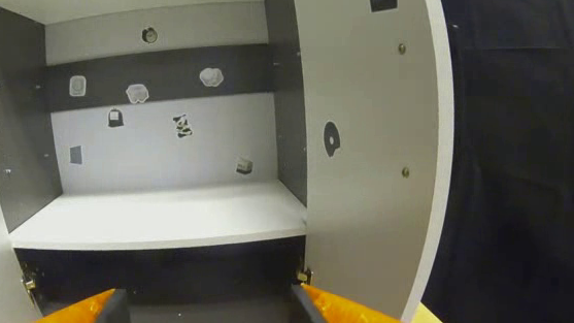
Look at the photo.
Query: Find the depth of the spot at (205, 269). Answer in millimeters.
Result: 655 millimeters
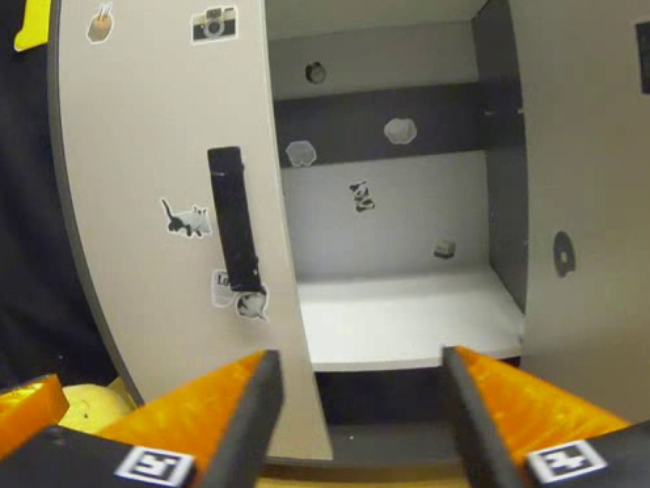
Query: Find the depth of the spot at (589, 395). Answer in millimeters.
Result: 239 millimeters
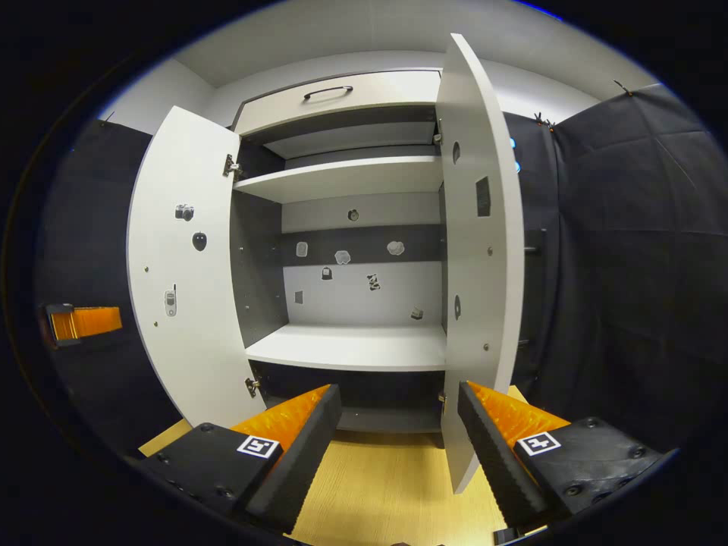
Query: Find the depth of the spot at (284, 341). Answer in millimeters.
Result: 602 millimeters
